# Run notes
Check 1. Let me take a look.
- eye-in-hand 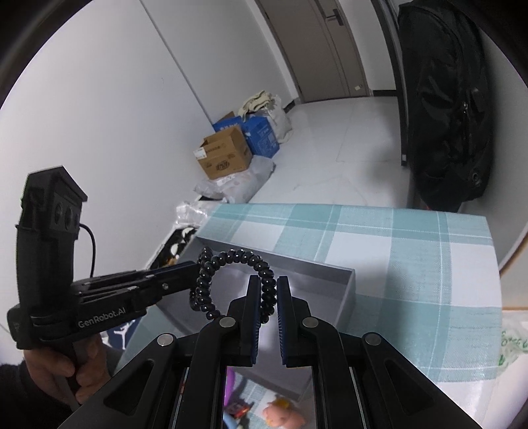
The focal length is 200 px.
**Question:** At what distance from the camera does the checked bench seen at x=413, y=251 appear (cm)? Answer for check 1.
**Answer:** 17.7 cm

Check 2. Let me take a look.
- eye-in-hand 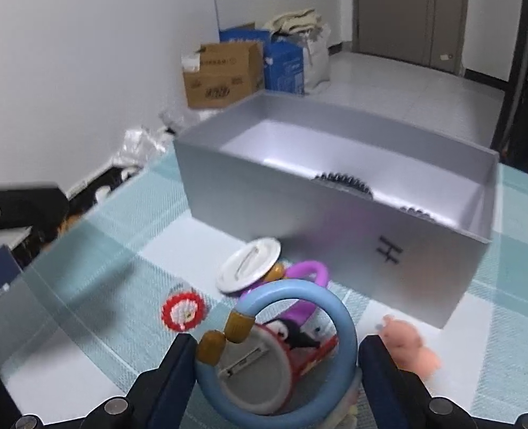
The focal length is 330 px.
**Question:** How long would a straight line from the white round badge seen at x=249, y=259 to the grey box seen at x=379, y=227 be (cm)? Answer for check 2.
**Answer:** 7.4 cm

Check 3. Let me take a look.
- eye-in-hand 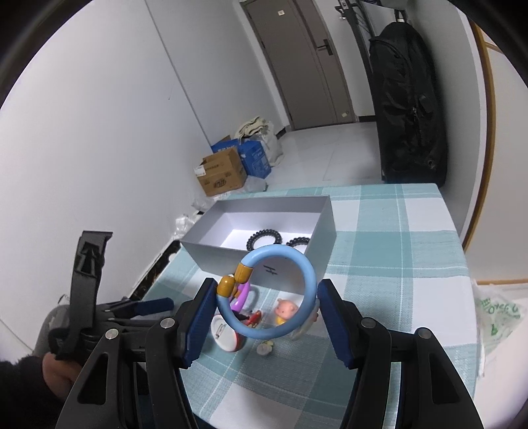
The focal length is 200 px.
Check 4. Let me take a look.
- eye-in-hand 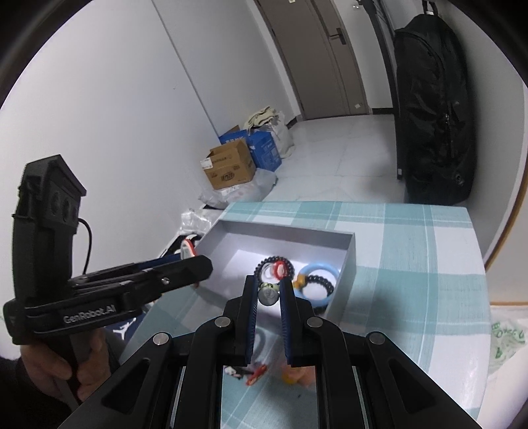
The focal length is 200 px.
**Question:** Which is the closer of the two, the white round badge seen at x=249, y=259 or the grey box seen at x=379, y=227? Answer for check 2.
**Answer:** The grey box

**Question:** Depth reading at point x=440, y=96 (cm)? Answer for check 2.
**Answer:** 156.8 cm

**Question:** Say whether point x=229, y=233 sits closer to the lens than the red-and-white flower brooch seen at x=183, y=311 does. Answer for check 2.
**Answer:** No

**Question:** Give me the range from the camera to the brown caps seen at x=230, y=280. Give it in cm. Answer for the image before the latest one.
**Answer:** 11.0 cm

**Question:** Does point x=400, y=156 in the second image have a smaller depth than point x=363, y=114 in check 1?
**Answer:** Yes

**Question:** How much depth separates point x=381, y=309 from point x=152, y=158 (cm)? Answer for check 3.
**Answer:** 81.7 cm

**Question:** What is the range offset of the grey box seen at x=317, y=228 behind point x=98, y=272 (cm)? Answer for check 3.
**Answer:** 7.0 cm

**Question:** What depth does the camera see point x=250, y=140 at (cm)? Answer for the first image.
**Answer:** 116.0 cm

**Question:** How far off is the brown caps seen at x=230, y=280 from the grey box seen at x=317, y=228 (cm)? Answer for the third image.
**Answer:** 10.8 cm

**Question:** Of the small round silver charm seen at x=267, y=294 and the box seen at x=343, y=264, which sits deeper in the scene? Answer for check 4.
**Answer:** The box

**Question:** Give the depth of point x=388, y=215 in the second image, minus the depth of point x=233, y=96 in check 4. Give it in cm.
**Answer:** -123.3 cm

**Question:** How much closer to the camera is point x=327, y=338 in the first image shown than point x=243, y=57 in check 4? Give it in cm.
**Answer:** 130.0 cm

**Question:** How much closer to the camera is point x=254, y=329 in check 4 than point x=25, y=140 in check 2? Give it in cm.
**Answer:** 68.2 cm

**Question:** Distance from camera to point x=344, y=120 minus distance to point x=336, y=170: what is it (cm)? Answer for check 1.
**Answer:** 41.4 cm

